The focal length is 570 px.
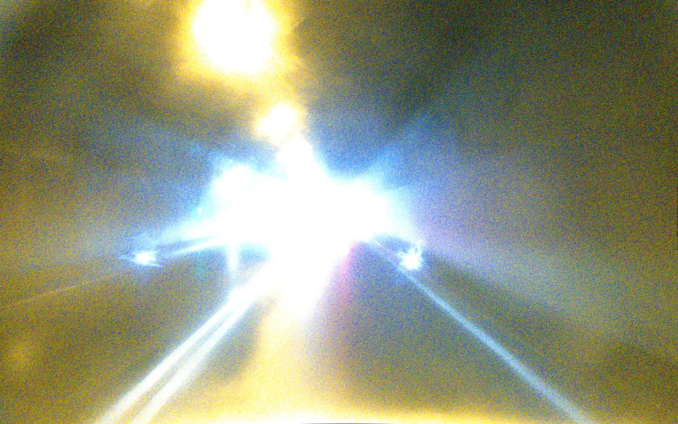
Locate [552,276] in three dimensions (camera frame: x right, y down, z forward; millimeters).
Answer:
(3331, 1037, 9154)

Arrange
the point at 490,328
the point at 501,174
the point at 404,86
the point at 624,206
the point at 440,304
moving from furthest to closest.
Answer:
1. the point at 404,86
2. the point at 501,174
3. the point at 440,304
4. the point at 490,328
5. the point at 624,206

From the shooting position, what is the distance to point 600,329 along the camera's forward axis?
6.95m

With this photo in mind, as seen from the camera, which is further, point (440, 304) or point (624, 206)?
point (440, 304)

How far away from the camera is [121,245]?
1808 centimetres

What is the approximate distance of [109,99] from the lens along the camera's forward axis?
1616 centimetres

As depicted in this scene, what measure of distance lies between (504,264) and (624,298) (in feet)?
16.0

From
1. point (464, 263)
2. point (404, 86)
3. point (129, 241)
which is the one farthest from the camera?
point (129, 241)

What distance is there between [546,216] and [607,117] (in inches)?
102

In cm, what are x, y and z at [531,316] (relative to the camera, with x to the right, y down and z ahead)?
(259, 143, 790)

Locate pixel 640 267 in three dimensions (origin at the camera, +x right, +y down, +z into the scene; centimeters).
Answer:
(341, 65, 658)

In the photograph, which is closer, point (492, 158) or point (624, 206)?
point (624, 206)

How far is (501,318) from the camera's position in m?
8.09

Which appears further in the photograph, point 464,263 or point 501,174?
point 464,263

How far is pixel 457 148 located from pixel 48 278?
10.6 meters

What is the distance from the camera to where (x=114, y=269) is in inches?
542

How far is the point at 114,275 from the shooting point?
1362 cm

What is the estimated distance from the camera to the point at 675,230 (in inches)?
239

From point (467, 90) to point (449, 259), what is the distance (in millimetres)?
5074

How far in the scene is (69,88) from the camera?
13765 mm

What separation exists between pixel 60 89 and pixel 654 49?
1245 centimetres

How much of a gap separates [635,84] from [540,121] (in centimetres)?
311

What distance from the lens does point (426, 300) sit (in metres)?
10.4
